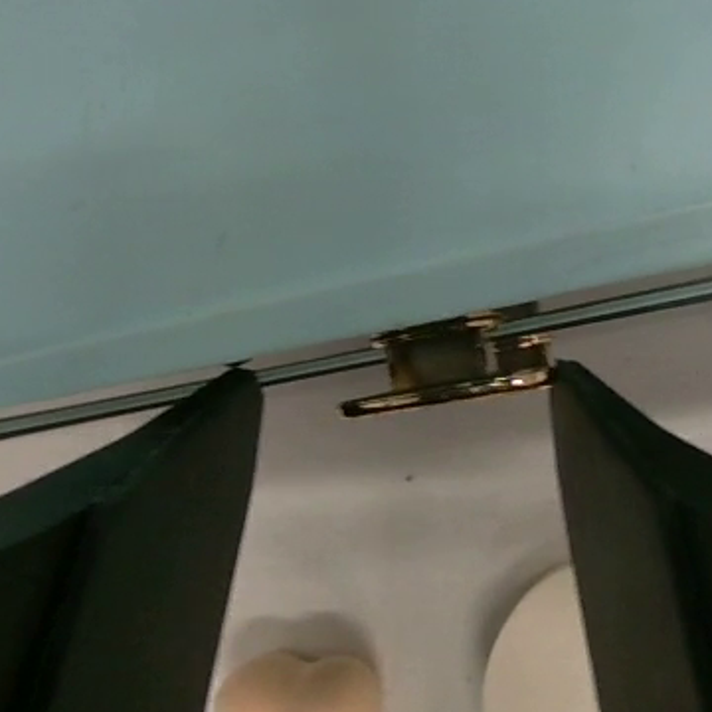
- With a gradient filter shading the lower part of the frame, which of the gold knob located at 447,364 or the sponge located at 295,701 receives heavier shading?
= the sponge
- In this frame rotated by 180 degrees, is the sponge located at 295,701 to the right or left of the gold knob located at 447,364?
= right
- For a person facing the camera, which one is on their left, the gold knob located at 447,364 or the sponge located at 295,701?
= the gold knob
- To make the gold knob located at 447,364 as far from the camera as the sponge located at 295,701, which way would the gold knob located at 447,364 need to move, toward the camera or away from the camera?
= away from the camera
